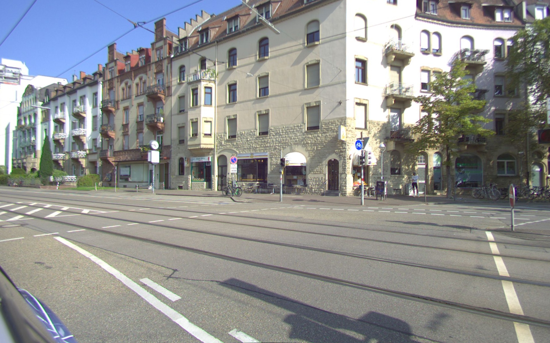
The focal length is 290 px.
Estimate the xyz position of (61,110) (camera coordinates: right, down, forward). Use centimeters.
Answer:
(-3747, -1042, 5124)

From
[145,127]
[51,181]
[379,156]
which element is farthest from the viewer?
[51,181]

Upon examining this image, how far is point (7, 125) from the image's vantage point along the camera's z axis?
74.7 metres

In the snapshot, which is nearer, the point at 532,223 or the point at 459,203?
the point at 532,223

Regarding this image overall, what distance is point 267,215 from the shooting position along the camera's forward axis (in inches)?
451

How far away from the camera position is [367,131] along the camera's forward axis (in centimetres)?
2252

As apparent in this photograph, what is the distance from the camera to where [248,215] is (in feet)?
37.4

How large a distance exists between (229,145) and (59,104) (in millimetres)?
42008

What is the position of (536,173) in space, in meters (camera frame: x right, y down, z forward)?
(24.29, 0.30, 26.14)

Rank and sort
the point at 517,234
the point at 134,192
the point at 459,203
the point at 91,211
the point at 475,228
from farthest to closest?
the point at 134,192 → the point at 459,203 → the point at 91,211 → the point at 475,228 → the point at 517,234

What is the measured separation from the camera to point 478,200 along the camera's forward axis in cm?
1949

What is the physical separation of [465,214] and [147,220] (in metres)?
12.8

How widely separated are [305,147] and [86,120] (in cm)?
3879

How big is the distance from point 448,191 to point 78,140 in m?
51.7

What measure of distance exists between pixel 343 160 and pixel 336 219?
39.9ft

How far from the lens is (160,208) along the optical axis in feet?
47.8

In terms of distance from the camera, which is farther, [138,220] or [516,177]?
[516,177]

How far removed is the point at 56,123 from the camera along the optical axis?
50.7 meters

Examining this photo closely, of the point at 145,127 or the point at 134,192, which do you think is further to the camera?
the point at 145,127

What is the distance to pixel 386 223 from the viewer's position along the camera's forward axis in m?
9.21

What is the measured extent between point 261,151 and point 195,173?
32.0 feet

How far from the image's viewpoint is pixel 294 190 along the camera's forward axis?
23.9 meters

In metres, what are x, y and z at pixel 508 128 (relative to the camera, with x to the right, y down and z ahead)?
(19.07, -3.27, 22.96)
